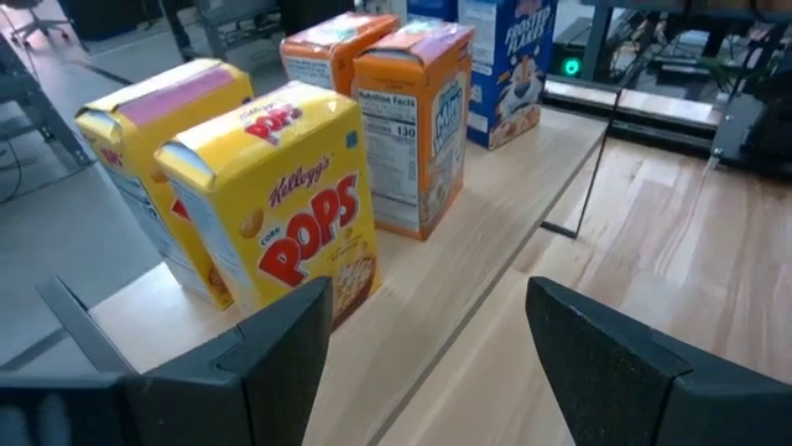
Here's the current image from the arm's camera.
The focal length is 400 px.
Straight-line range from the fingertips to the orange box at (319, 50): 6.9 inches.
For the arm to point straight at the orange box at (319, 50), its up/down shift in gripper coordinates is 2.8 inches up.
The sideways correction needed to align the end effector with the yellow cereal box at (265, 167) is 2.3 inches to the left.
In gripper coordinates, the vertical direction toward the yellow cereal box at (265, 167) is up.
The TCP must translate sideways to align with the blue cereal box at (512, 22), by 2.9 inches to the right.
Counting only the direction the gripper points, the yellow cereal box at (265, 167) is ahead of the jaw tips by 1.9 inches.
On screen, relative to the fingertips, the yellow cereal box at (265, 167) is higher.
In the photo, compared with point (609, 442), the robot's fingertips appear higher.
